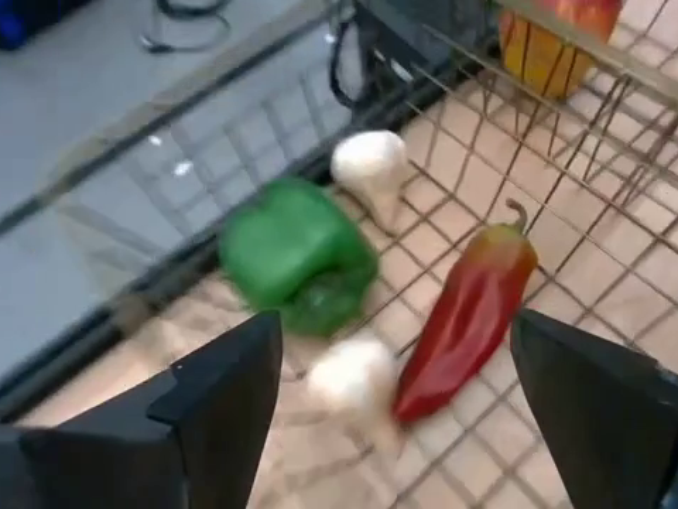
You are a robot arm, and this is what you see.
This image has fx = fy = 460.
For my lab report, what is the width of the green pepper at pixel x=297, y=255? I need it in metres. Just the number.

0.084

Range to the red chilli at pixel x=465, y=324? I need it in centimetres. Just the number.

24.1

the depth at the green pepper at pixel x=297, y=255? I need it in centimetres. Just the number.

22.5

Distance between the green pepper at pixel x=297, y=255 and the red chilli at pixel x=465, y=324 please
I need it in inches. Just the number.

3.7

